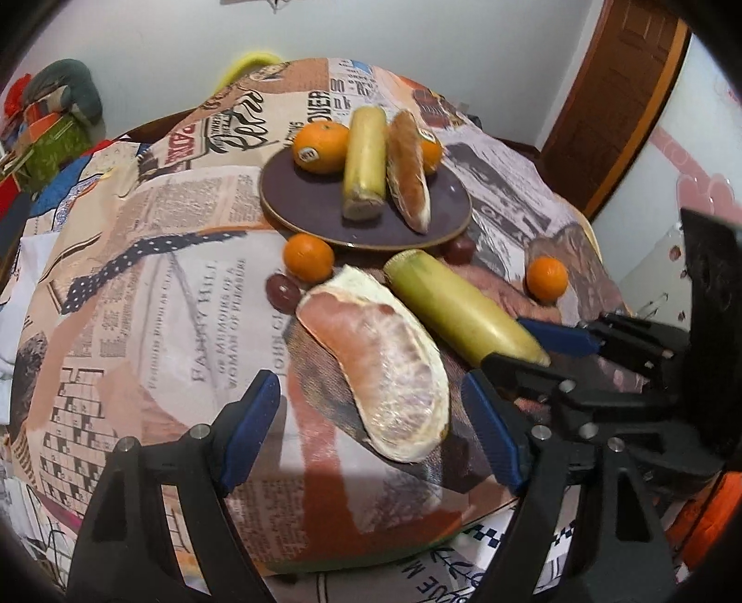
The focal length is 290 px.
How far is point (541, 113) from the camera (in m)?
1.596
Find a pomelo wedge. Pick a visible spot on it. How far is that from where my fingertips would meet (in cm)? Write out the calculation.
Where the fingertips would meet: pixel (371, 373), depth ≈ 13.1 cm
Pomelo wedge: pixel (375, 362), depth ≈ 14.3 cm
Forward = object depth - fingertip depth = 14.3 - 13.1 = 1.2 cm
Right of the fingertips ≈ 0.2 cm
Down from the fingertips ≈ -0.3 cm
Total distance = √(forward² + right² + down²) = √(1.2² + 0.2² + (-0.3)²) = 1.3 cm
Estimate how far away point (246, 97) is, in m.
0.379
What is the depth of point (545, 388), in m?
0.109
